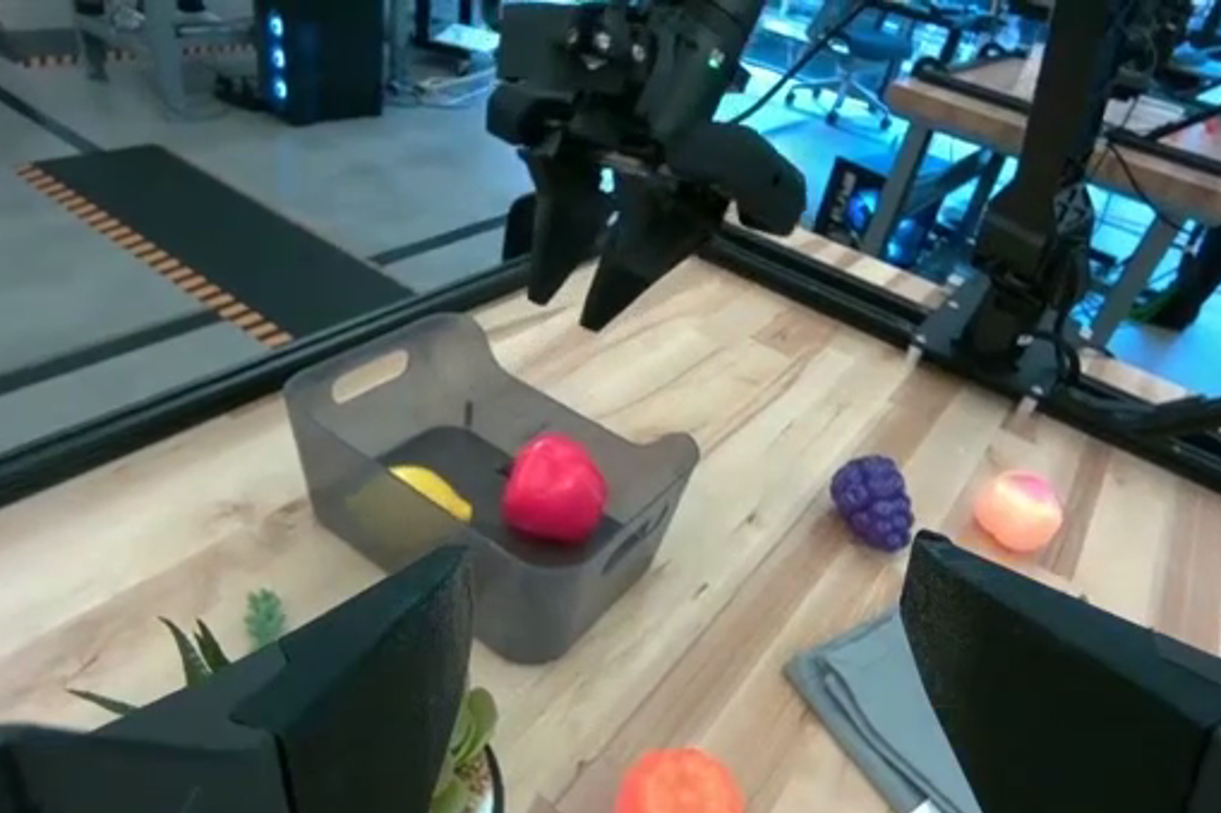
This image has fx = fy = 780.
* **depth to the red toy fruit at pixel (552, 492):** 42.8 centimetres
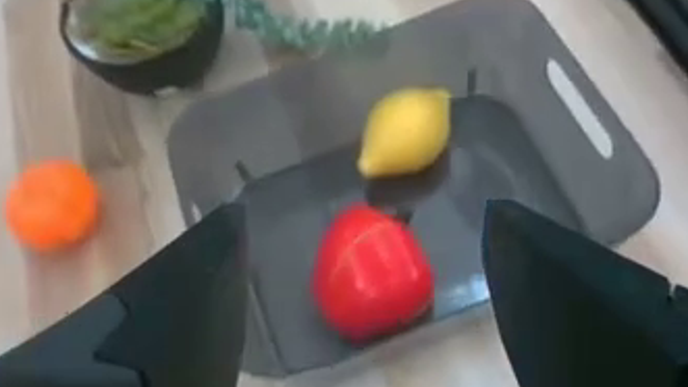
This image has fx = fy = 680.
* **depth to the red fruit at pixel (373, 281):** 30.5 centimetres
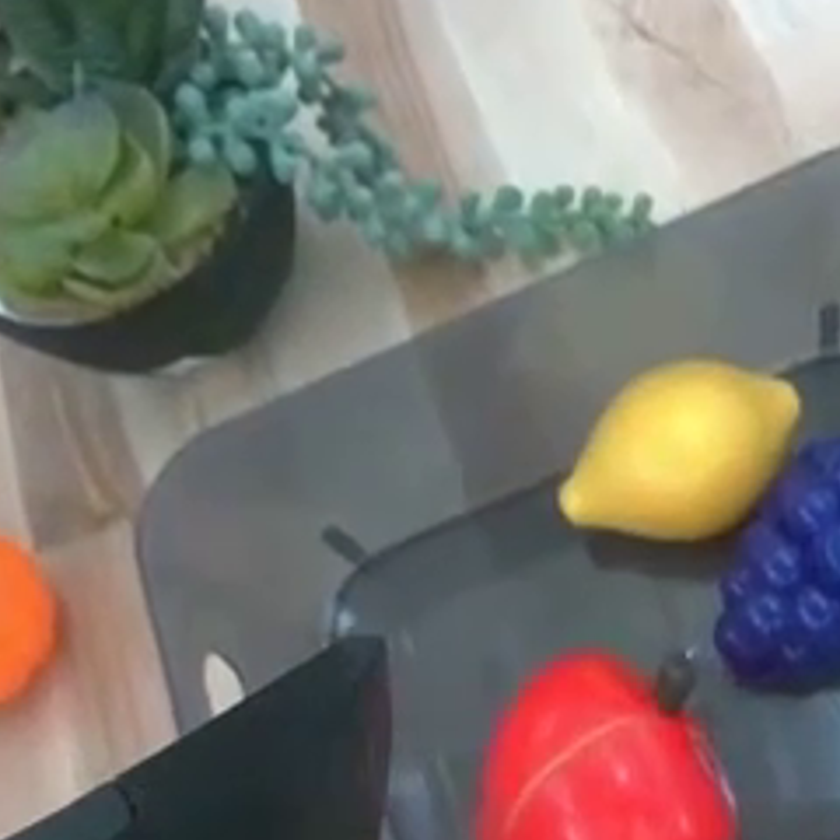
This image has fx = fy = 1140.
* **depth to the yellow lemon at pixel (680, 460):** 27.0 centimetres
